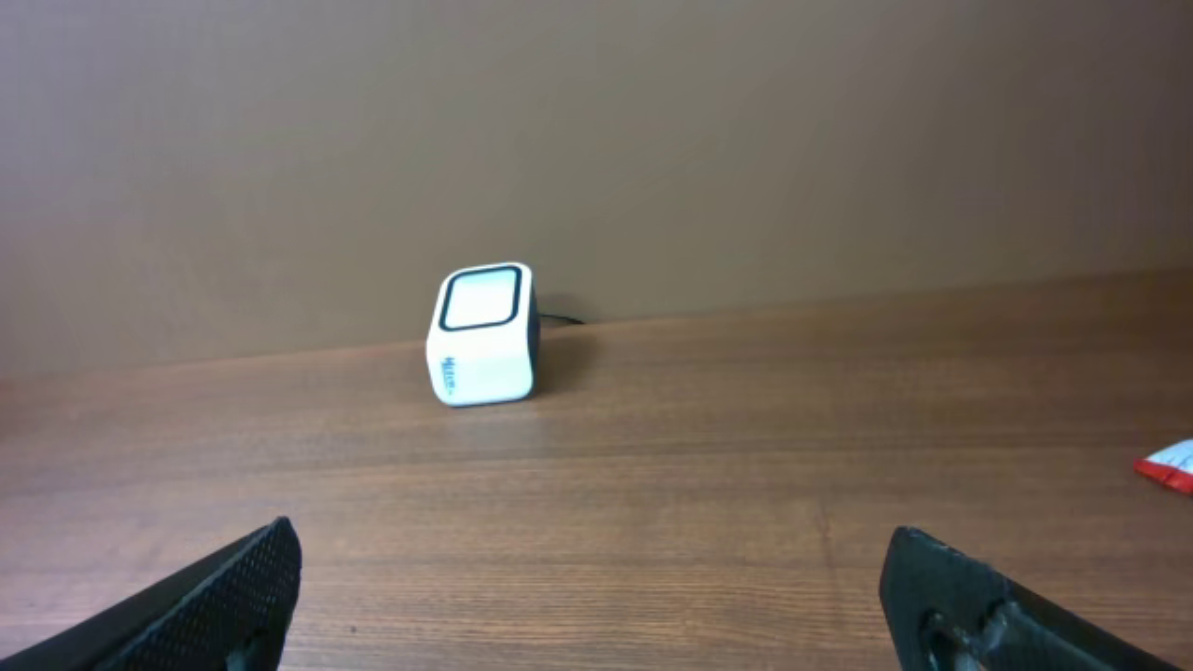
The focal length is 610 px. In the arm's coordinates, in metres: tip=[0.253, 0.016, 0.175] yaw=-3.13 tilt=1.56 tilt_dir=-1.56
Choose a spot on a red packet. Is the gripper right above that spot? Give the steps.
Red packet: pixel (1169, 465)
Going straight down, the gripper lands: below the image
Gap right in the image ~ 0.288 m
Gap up in the image ~ 0.194 m
Image right, in the arm's axes = (cos(yaw), sin(yaw)) = (cos(-3.13), sin(-3.13)) = (-1.000, -0.012)
Image up, in the arm's axes = (-sin(yaw), cos(yaw)) = (0.012, -1.000)
Move = gap right * image right + gap up * image up = 0.288 * (-1.000, -0.012) + 0.194 * (0.012, -1.000) = (-0.286, -0.197) m
New position = tip + move = (0.253, 0.016) + (-0.286, -0.197) = (-0.033, -0.181) m
Length of the move = sqrt((-0.286)**2 + (-0.197)**2) = 0.347 m
Lined up (within 0.02 m)? 0.347 >= 0.02, so no
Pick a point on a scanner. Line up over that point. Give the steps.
Scanner: pixel (483, 334)
Going straight down, the gripper lands: below the image
Gap right in the image ~ -0.112 m
Gap up in the image ~ 0.389 m
Image right, in the arm's axes = (cos(yaw), sin(yaw)) = (cos(-3.13), sin(-3.13)) = (-1.000, -0.012)
Image up, in the arm's axes = (-sin(yaw), cos(yaw)) = (0.012, -1.000)
Move = gap right * image right + gap up * image up = -0.112 * (-1.000, -0.012) + 0.389 * (0.012, -1.000) = (0.117, -0.388) m
New position = tip + move = (0.253, 0.016) + (0.117, -0.388) = (0.370, -0.372) m
Length of the move = sqrt(0.117**2 + (-0.388)**2) = 0.405 m
Already lined up (within 0.02 m)? 0.405 >= 0.02, so no
